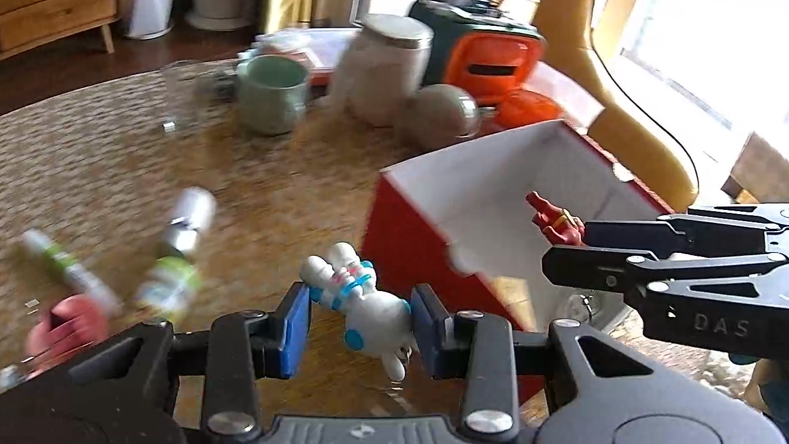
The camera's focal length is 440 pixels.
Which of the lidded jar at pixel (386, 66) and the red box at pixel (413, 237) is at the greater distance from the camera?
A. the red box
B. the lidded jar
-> B.
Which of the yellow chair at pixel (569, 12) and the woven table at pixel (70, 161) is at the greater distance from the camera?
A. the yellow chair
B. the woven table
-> A.
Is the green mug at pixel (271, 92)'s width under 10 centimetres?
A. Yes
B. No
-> A.
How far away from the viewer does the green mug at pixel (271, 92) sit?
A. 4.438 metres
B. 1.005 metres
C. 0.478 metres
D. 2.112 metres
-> C.
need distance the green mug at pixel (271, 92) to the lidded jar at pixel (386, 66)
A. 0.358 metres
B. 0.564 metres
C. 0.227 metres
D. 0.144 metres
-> D.
